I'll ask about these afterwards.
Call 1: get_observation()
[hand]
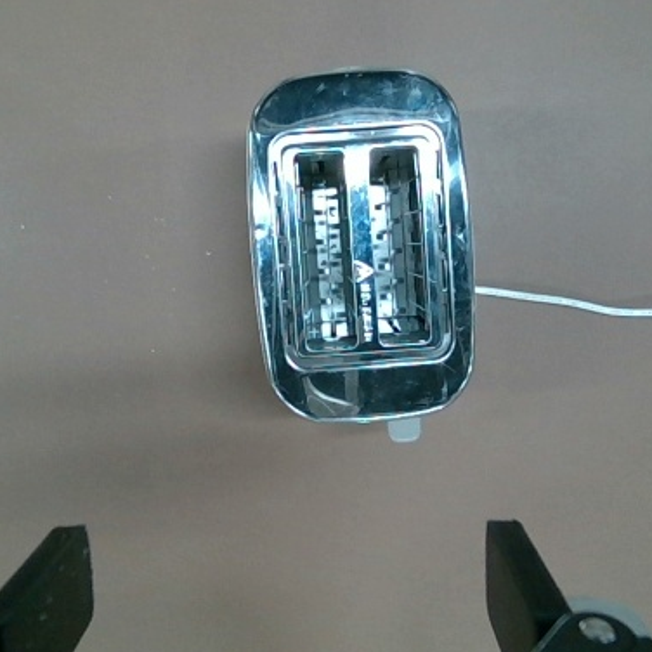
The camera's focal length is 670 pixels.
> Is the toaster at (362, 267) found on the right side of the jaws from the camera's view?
Yes.
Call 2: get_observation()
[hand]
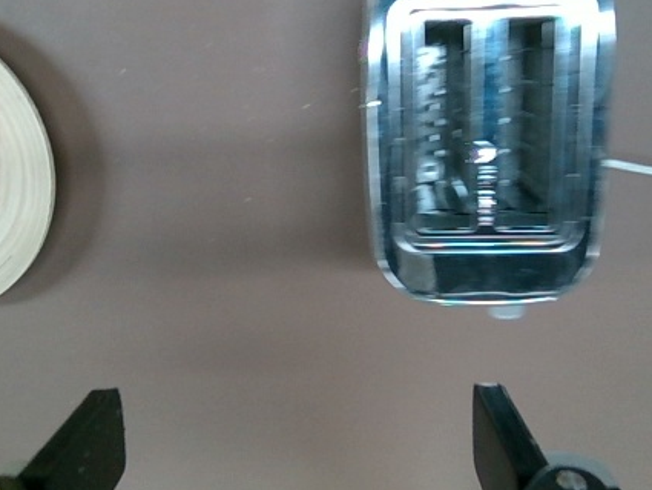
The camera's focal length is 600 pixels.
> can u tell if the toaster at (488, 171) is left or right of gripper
Right.
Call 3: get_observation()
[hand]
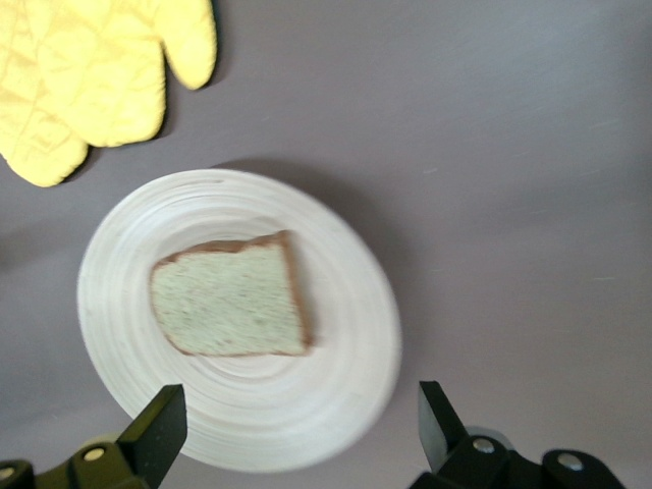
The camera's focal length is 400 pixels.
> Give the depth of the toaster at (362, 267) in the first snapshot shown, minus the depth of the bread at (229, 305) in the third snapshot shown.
12.0 cm.
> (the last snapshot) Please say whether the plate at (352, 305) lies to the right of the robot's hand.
Yes.
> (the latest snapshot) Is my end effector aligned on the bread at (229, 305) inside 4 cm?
No.
